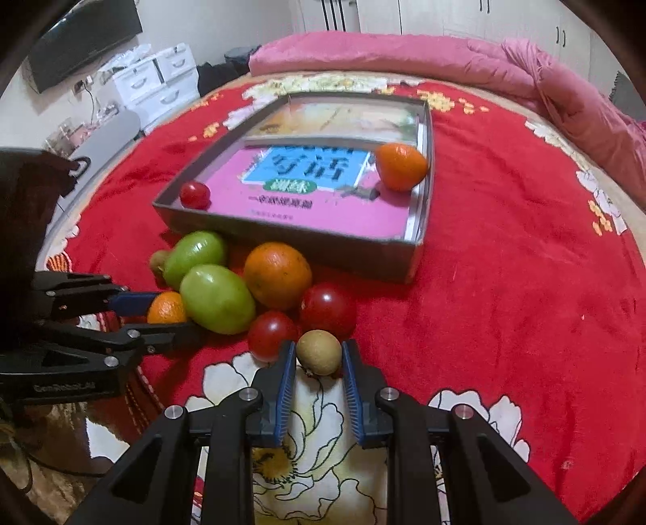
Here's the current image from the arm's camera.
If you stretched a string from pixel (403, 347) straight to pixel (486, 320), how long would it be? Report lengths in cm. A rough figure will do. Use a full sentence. The real-world distance between pixel (403, 347) and pixel (486, 320) is approximately 5 cm.
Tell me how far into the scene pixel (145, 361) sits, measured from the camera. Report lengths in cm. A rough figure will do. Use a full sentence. The range from the camera to pixel (145, 361) is 15 cm.
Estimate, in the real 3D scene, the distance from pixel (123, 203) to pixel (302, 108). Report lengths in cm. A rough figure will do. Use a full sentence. Pixel (302, 108) lies at a distance from pixel (123, 203) of about 31 cm.
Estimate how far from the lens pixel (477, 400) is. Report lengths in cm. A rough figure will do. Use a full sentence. In this image, the depth of pixel (477, 400) is roughly 10 cm.
